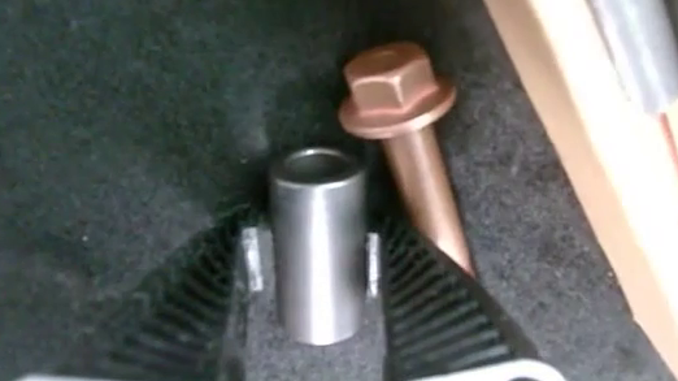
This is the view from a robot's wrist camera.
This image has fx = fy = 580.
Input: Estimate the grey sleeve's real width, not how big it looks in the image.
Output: Probably around 17 millimeters.
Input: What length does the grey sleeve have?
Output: 39 millimeters.
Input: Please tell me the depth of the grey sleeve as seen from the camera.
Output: Depth: 104 millimeters.
